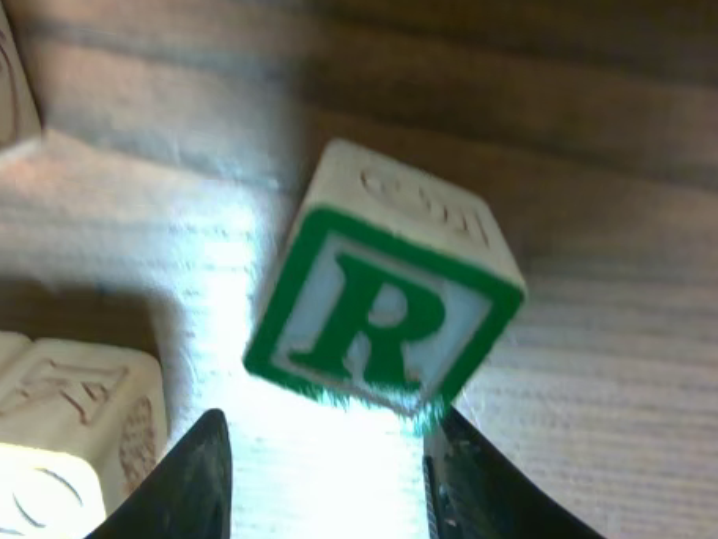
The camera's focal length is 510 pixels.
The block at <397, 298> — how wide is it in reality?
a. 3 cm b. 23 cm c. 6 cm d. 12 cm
a.
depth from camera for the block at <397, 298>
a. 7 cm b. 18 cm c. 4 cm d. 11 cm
a.
